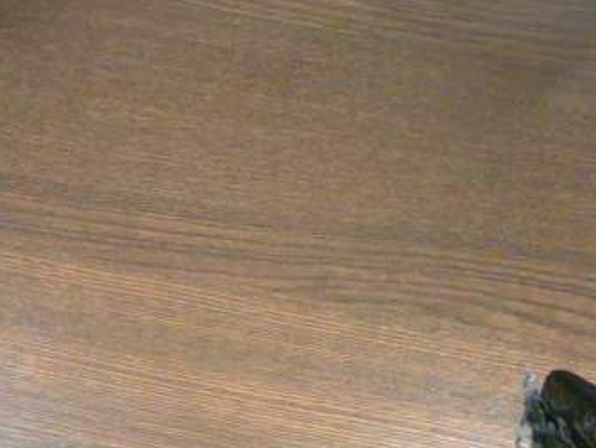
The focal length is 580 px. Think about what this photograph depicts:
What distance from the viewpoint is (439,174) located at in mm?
363

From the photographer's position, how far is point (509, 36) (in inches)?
14.94

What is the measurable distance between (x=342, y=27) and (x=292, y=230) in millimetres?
137

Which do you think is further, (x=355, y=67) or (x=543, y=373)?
(x=355, y=67)

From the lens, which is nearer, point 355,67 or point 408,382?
point 408,382

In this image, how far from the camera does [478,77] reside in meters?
0.374

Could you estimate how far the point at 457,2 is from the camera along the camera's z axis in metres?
0.382

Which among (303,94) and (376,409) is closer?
(376,409)

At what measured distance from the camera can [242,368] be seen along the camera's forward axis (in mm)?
340

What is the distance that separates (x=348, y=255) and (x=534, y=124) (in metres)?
0.146

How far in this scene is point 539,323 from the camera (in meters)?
0.352

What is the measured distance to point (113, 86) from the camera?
36.2 centimetres

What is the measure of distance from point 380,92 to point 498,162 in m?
0.085

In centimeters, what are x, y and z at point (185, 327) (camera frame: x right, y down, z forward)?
(-6.7, 6.0, 34.2)

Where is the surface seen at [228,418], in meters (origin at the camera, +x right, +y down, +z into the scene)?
(-0.040, 0.110, 0.335)

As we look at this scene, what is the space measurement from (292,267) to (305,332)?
38 mm

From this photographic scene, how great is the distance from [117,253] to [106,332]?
46 millimetres

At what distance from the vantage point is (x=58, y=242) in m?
0.345

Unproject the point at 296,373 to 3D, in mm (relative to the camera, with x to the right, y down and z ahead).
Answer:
(-2, 86, 341)

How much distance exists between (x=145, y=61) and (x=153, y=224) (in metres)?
0.107

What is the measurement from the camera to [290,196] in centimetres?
35.6
